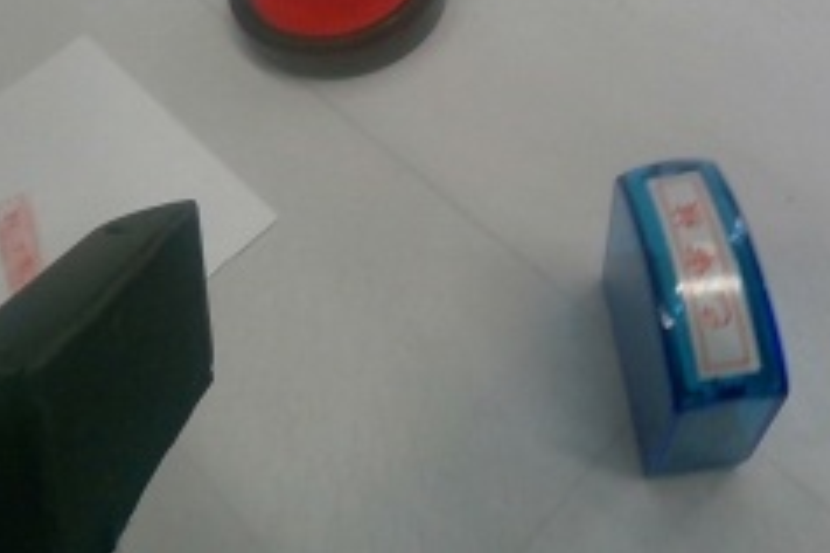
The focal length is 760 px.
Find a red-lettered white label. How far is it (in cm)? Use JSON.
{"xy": [709, 278], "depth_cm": 12.9}
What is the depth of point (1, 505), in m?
0.064
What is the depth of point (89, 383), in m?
0.070
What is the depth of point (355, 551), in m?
0.166
